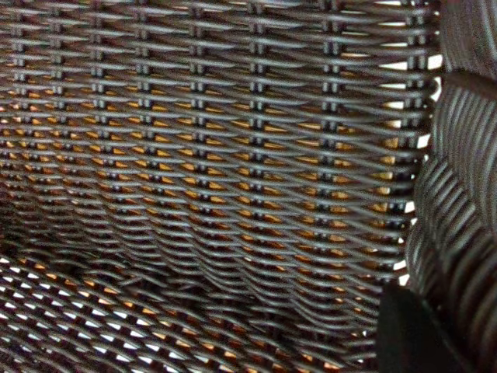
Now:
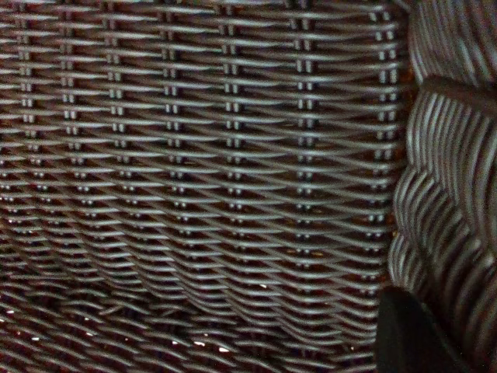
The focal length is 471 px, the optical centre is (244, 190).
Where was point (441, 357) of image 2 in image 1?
on the gripper
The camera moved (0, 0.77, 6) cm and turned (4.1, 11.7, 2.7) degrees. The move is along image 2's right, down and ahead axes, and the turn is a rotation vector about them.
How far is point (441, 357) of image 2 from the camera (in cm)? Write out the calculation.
Same point in image 1: it moves with the camera, so can't triangulate
Estimated depth ≈ 9.0 cm
